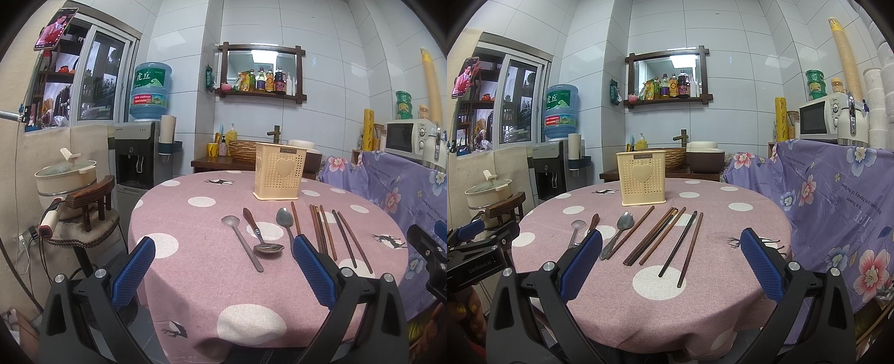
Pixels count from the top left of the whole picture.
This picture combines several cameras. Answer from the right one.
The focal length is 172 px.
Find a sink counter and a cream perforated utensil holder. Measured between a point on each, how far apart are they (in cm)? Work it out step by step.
Sink counter: at (671, 168), depth ≈ 109.2 cm
Cream perforated utensil holder: at (642, 178), depth ≈ 47.8 cm
Gap across the image ≈ 10.5 cm
Depth gap = 109.2 - 47.8 = 61.4 cm
Straight-line distance = sqrt(gap across the image^2 + depth gap^2) = sqrt(10.5^2 + 61.4^2) = 62.3 cm
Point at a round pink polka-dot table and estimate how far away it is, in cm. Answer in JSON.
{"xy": [726, 224], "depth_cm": 35.5}
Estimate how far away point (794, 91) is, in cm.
96.4
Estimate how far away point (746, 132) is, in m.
1.308
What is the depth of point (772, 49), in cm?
105.8
